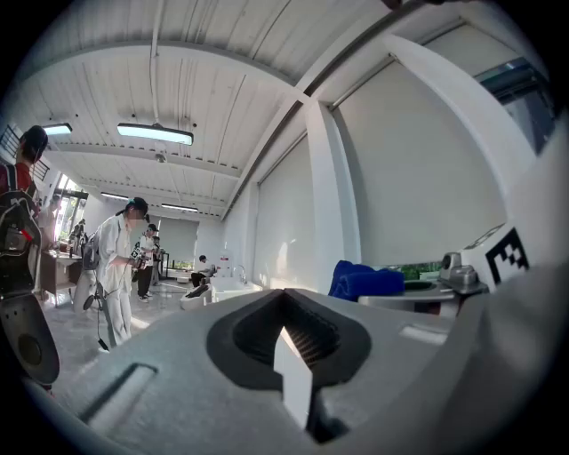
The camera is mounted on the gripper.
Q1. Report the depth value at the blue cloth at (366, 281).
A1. ~0.122 meters

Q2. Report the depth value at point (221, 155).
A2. ~2.262 meters

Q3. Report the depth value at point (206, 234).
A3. ~4.089 meters

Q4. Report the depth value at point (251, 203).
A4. ~2.525 meters

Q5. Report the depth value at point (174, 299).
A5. ~2.507 meters

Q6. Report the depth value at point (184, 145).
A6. ~1.850 meters

